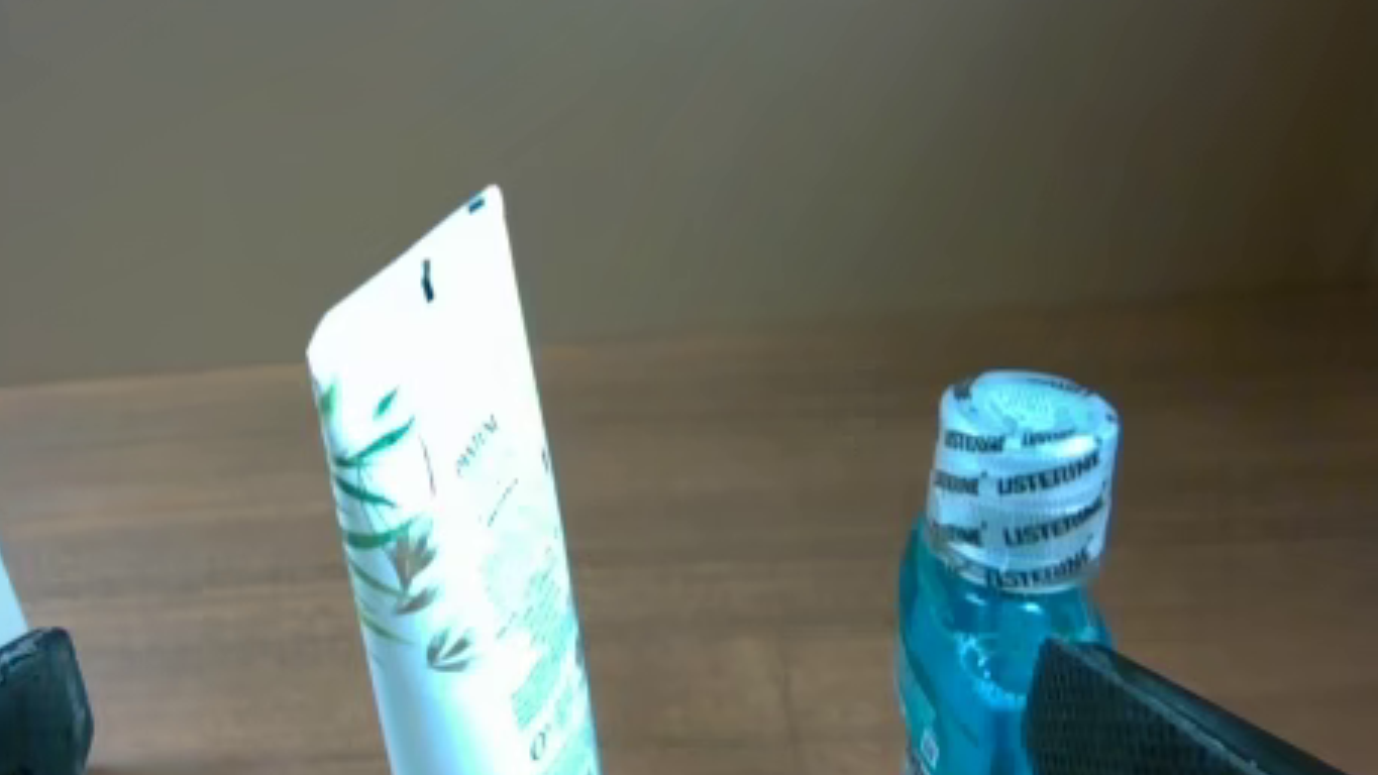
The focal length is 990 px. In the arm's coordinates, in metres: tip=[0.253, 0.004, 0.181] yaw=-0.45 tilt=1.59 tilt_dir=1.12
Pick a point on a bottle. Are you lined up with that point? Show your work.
Bottle: at (1003, 546)
Spot straight below the gripper: below the picture
Offset right in the picture ≈ 0.071 m
Offset up in the picture ≈ 0.069 m
Picture right, in the arm's axes = (cos(yaw), sin(yaw)) = (cos(-0.45), sin(-0.45)) = (0.900, -0.435)
Picture up, in the arm's axes = (-sin(yaw), cos(yaw)) = (0.435, 0.900)
Move = offset right × picture right + offset up × picture up = 0.071 × (0.900, -0.435) + 0.069 × (0.435, 0.900) = (0.094, 0.031) m
New position = tip + move = (0.253, 0.004) + (0.094, 0.031) = (0.347, 0.035) m
Distance to move = √(0.094² + 0.031²) = 0.099 m
Lined up (within 0.02 m)? 0.099 ≥ 0.02, so no
